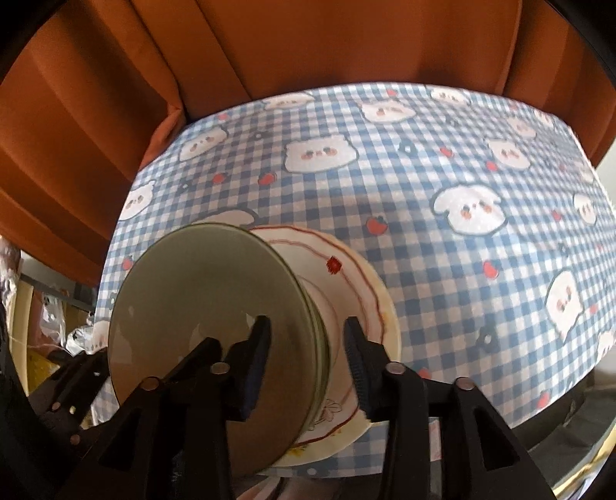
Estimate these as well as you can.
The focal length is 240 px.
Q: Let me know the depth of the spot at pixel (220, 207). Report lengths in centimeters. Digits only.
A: 29.3
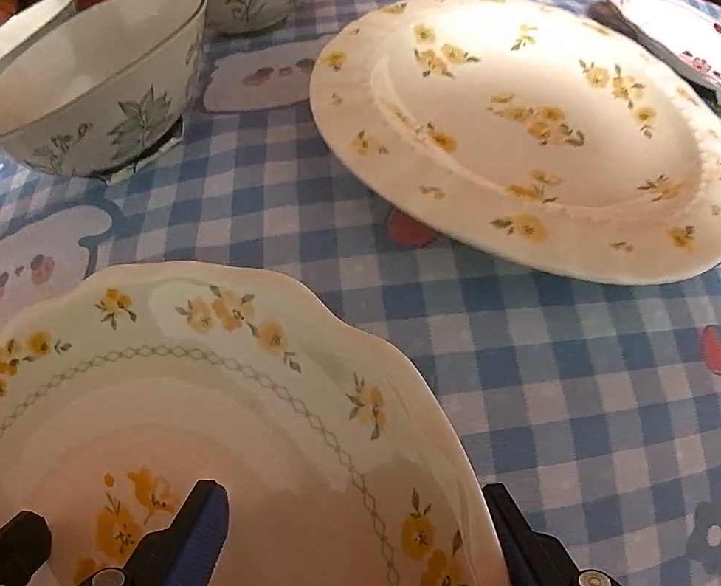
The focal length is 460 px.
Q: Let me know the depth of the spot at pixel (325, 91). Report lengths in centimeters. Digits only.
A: 17.8
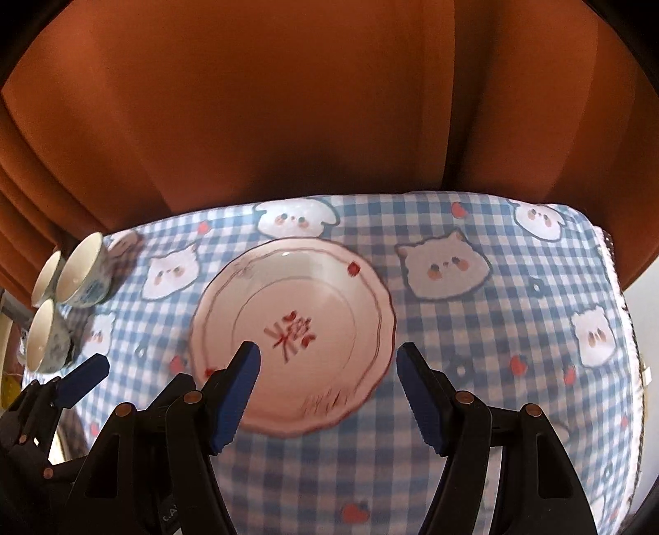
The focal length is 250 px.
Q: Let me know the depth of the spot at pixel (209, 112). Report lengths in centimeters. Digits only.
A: 20.8
